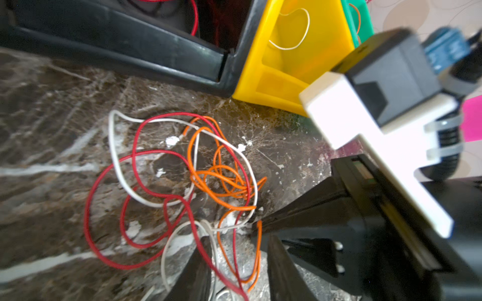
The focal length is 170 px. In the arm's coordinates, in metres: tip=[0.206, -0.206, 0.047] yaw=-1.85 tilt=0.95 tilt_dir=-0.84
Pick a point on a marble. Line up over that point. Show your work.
Marble: at (59, 96)
Where the gripper would land: (207, 235)
Gap right in the picture ≈ -0.093 m
Gap up in the picture ≈ 0.074 m
Picture right, in the arm's axes = (cos(yaw), sin(yaw)) = (cos(-1.85), sin(-1.85)) = (-0.276, -0.961)
Picture up, in the arm's axes = (-sin(yaw), cos(yaw)) = (0.961, -0.276)
Move = gap right × picture right + gap up × picture up = -0.093 × (-0.276, -0.961) + 0.074 × (0.961, -0.276) = (0.097, 0.069) m
Goal = tip + move = (0.206, -0.206) + (0.097, 0.069) = (0.303, -0.137) m
Distance to move = √(0.097² + 0.069²) = 0.119 m
Lined up to begin with (within 0.02 m)? 0.119 ≥ 0.02, so no
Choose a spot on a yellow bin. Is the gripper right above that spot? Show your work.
Yellow bin: at (278, 73)
Where the gripper would land: (207, 235)
Gap right in the picture ≈ 0.035 m
Gap up in the picture ≈ 0.118 m
Picture right, in the arm's axes = (cos(yaw), sin(yaw)) = (cos(-1.85), sin(-1.85)) = (-0.276, -0.961)
Picture up, in the arm's axes = (-sin(yaw), cos(yaw)) = (0.961, -0.276)
Move = gap right × picture right + gap up × picture up = 0.035 × (-0.276, -0.961) + 0.118 × (0.961, -0.276) = (0.104, -0.066) m
Goal = tip + move = (0.206, -0.206) + (0.104, -0.066) = (0.310, -0.272) m
Distance to move = √(0.104² + (-0.066)²) = 0.123 m
Lined up (within 0.02 m)? 0.123 ≥ 0.02, so no
